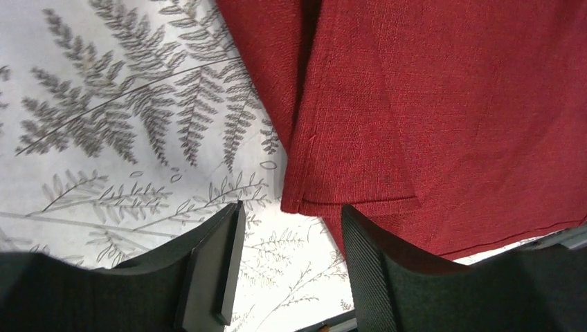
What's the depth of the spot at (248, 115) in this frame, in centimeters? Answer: 14.4 centimeters
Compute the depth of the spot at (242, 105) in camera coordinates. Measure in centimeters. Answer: 14.1 centimeters
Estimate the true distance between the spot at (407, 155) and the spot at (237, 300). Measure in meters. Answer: 0.140 meters
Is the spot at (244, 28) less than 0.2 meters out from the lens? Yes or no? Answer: yes
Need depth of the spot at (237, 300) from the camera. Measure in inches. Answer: 7.0 inches
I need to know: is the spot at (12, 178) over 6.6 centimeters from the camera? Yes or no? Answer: yes
